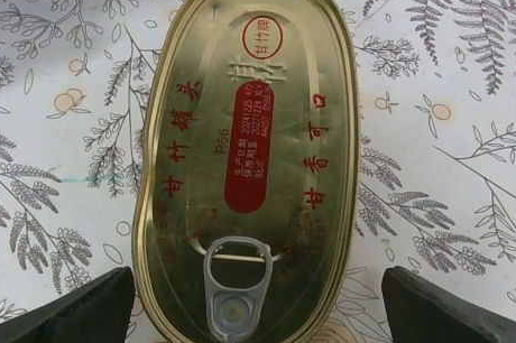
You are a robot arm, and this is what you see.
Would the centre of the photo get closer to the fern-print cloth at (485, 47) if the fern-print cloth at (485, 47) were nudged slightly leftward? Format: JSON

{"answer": "yes"}

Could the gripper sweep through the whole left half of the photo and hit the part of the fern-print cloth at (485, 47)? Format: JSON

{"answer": "no"}

